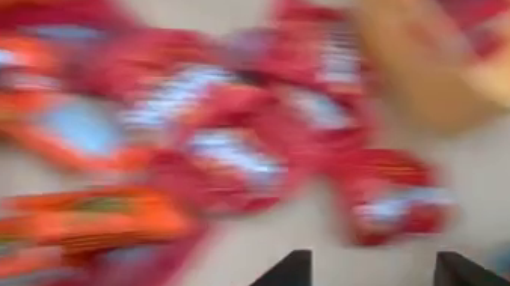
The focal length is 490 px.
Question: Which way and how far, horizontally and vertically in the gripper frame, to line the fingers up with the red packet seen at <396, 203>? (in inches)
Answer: 1.1 in right, 2.4 in down.

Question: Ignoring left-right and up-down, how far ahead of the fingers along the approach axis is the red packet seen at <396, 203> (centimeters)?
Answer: Approx. 17.7 cm.

